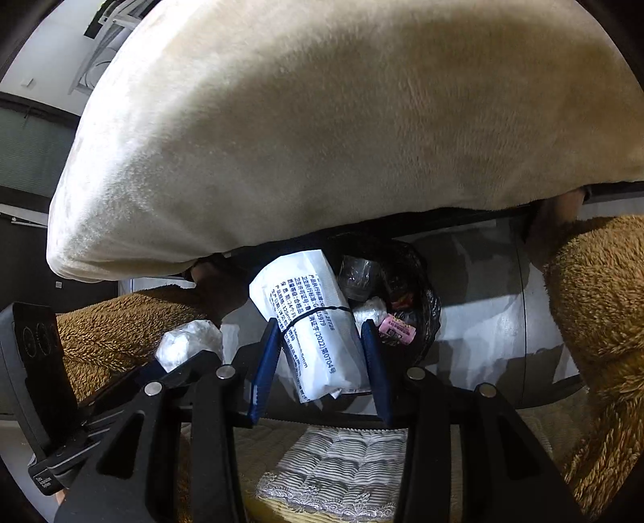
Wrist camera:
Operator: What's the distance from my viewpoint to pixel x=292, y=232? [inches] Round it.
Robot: 7 in
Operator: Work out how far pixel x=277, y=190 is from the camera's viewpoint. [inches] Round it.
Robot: 4 in
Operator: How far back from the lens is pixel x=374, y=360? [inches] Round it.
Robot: 3 in
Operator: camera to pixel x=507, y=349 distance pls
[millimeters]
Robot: 344 mm
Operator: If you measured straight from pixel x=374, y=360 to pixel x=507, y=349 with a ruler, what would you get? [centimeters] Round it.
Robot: 44 cm
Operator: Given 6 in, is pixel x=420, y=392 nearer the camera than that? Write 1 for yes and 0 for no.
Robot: 1
